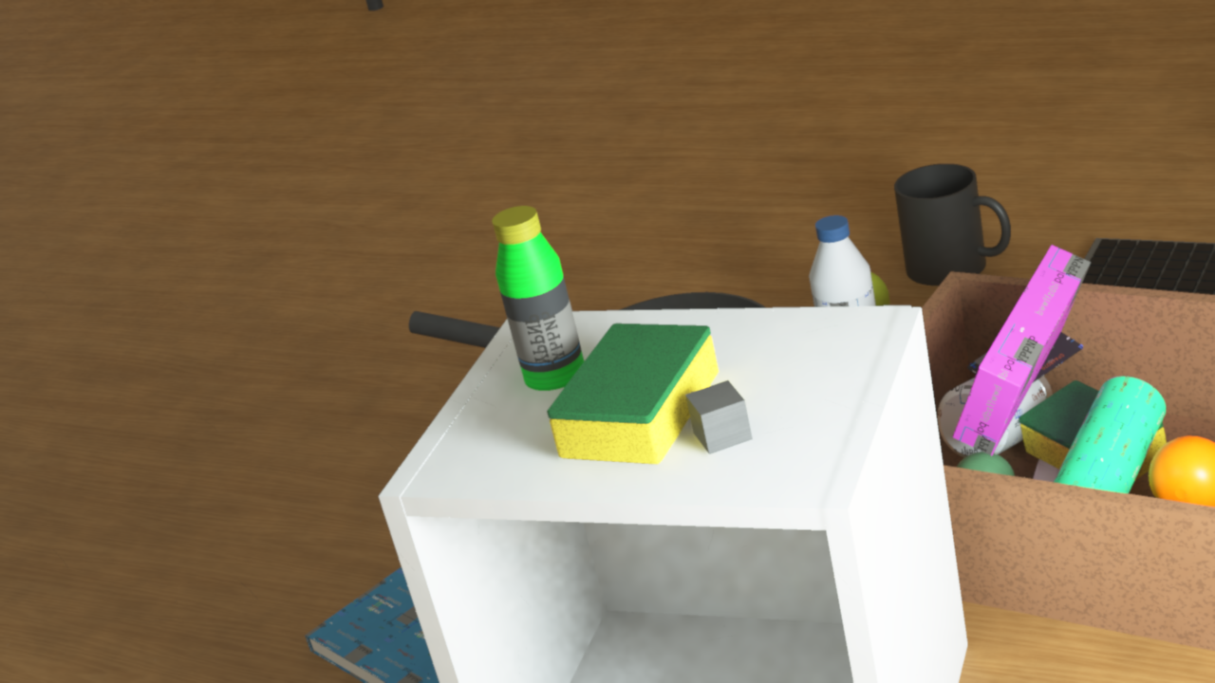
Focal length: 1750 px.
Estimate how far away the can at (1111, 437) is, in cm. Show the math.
Physical size ≈ 5.1 cm
Edges: (1083, 424), (1144, 454)
Size in the image = √((1144 − 1083)² + (454 − 424)²) = 68 px
Depth = focal length × physical size / size in the image = 1750 × 5.1 / 68 = 131.2 cm
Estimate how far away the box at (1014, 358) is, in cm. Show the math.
Physical size ≈ 18.8 cm
Edges: (967, 444), (1073, 254)
Size in the image = √((1073 − 967)² + (444 − 254)²) = 218 px
Depth = focal length × physical size / size in the image = 1750 × 18.8 / 218 = 150.9 cm
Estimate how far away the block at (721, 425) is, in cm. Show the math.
Physical size ≈ 4.0 cm
Edges: (709, 386), (729, 447)
Size in the image = √((729 − 709)² + (447 − 386)²) = 64 px
Depth = focal length × physical size / size in the image = 1750 × 4.0 / 64 = 109.4 cm
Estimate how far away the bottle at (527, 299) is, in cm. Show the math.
Physical size ≈ 4.2 cm
Edges: (504, 306), (566, 290)
Size in the image = √((566 − 504)² + (306 − 290)²) = 64 px
Depth = focal length × physical size / size in the image = 1750 × 4.2 / 64 = 114.8 cm
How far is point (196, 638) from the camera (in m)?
1.545
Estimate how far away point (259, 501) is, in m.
1.725
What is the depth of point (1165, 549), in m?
1.245
